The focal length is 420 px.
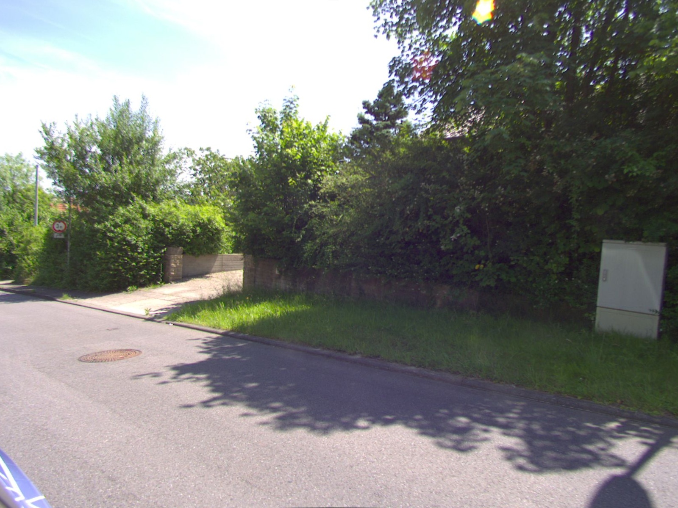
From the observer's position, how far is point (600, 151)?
6.16 m

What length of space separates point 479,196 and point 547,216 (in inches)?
44.8

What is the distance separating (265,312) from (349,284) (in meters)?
2.19

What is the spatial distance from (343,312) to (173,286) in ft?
30.6

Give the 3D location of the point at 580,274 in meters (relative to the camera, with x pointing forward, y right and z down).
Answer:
(7.10, 4.05, 0.33)

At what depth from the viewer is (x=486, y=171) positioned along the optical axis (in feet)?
23.7

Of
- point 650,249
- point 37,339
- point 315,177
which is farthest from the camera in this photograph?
point 315,177

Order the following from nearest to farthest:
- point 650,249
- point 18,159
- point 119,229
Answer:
1. point 650,249
2. point 119,229
3. point 18,159

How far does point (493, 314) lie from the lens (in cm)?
750

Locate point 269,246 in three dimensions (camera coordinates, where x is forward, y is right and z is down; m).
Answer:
(11.01, -1.80, -0.19)

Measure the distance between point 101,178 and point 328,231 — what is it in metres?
11.7

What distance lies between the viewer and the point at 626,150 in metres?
5.39

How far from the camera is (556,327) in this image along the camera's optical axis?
655 centimetres

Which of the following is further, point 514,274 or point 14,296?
point 14,296

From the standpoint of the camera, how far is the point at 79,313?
11.3 m

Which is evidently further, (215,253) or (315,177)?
(215,253)

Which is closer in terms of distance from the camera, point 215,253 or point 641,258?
point 641,258

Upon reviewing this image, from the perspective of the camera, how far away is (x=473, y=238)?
693cm

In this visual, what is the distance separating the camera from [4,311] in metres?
12.2

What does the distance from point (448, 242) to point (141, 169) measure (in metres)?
15.1

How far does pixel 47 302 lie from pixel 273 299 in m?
9.44

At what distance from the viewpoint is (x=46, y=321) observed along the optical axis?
9.91m

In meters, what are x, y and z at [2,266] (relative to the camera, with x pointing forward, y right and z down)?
(30.87, -24.71, 0.88)
